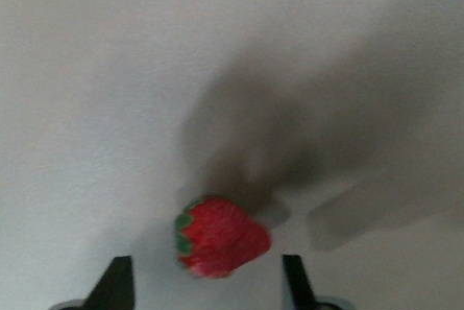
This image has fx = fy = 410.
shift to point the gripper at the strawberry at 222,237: 0.006 meters to the right / 0.017 meters up.
